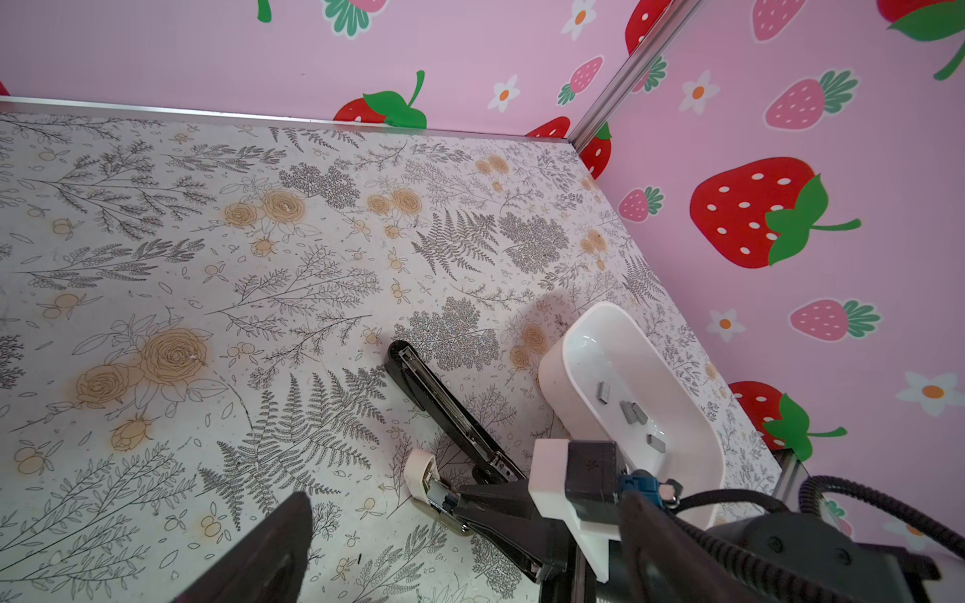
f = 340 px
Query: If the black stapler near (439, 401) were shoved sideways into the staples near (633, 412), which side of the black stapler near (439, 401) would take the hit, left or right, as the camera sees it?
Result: Right.
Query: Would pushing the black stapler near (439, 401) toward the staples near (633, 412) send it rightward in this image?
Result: Yes.
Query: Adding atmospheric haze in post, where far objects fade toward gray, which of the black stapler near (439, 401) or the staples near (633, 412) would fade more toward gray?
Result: The staples.
